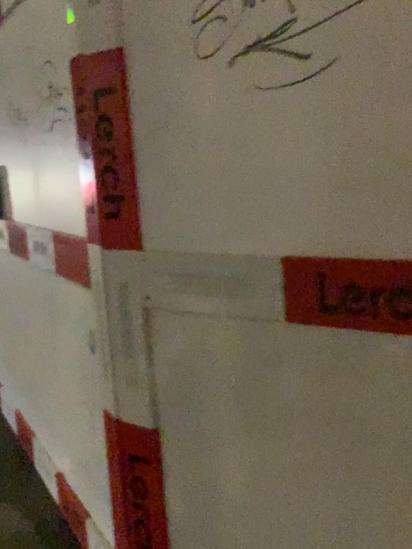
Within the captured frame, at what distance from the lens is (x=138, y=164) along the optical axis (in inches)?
83.3

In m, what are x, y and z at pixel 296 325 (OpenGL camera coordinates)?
(0.20, -0.11, -1.78)

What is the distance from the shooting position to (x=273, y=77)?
68.5 inches

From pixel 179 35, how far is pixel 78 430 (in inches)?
57.9

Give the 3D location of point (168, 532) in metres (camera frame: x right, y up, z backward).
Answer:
(-0.11, -0.73, -2.24)

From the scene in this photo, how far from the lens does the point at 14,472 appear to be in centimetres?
368

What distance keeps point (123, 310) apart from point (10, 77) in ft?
4.97

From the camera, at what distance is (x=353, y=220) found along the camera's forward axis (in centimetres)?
165

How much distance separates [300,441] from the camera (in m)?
1.84

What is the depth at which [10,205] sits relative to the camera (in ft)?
11.6

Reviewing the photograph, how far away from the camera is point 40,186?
10.1 feet

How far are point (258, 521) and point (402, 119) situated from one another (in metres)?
1.04

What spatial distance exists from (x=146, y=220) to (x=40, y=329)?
1.35 m

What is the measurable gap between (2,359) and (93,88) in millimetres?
2303

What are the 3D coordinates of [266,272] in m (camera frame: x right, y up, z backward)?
(0.14, 0.00, -1.83)

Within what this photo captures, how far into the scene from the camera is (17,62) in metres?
3.19

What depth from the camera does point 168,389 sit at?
2153mm
